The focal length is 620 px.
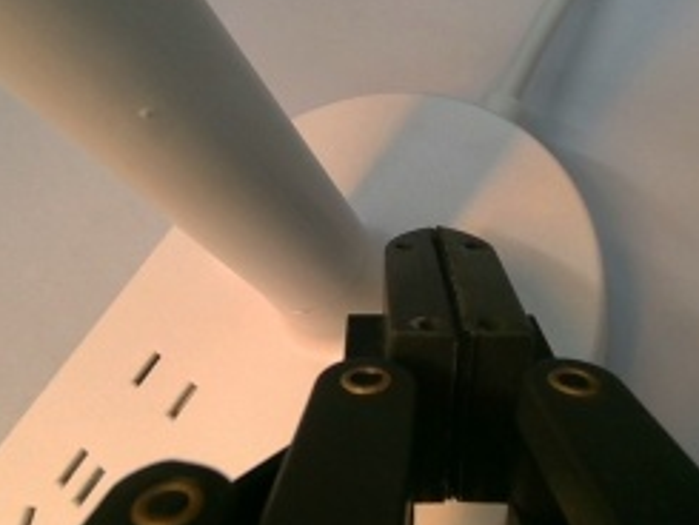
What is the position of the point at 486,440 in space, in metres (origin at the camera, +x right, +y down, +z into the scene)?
(0.017, 0.022, 0.078)

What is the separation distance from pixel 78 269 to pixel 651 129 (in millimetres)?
171

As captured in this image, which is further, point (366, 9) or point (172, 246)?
point (366, 9)

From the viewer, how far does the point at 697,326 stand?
12.7 cm

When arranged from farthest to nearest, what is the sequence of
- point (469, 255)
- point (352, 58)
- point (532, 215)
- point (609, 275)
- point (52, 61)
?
point (352, 58) → point (609, 275) → point (532, 215) → point (469, 255) → point (52, 61)

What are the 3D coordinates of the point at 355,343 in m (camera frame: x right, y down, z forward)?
(0.001, 0.011, 0.089)

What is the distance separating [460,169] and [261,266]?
0.171 ft

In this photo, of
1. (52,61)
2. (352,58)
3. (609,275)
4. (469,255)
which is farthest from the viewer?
(352,58)

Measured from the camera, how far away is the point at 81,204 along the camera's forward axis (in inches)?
8.26

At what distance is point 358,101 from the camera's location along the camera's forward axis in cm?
14.4

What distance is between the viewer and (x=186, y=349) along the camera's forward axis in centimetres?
13.2

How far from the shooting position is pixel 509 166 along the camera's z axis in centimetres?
12.4

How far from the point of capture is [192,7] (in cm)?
6.3

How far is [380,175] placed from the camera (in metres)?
0.132

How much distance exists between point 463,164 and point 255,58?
0.110 m

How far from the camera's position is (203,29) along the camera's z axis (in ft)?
0.213

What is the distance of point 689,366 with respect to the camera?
0.124 metres

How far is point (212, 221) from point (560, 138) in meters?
0.107

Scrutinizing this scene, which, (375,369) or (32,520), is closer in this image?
(375,369)

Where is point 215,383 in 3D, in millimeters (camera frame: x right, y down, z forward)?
(-27, 24, 126)

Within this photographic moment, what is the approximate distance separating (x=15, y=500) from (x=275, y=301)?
0.246 feet

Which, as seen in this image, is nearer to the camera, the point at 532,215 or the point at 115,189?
the point at 532,215

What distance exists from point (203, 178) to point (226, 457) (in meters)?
0.064
